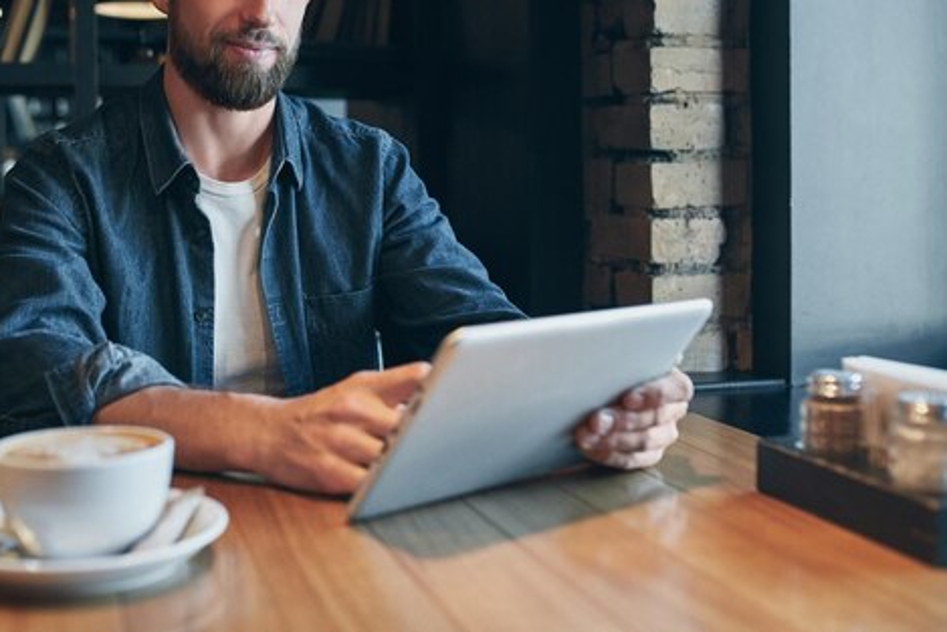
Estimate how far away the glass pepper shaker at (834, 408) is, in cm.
104.5
